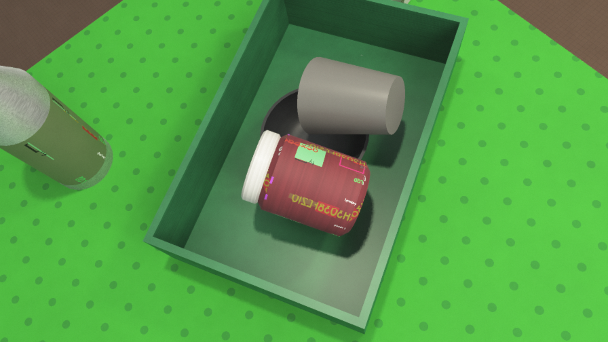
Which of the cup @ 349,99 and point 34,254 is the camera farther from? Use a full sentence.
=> Of the pair the cup @ 349,99 and point 34,254, the one farther out is point 34,254.
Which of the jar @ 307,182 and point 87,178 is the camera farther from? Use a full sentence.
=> Of the pair the jar @ 307,182 and point 87,178, the one farther out is point 87,178.
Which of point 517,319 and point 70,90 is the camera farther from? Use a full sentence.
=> Of the pair point 517,319 and point 70,90, the one farther out is point 70,90.
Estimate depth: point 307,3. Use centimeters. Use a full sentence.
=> Looking through the camera, point 307,3 is about 53.1 cm away.
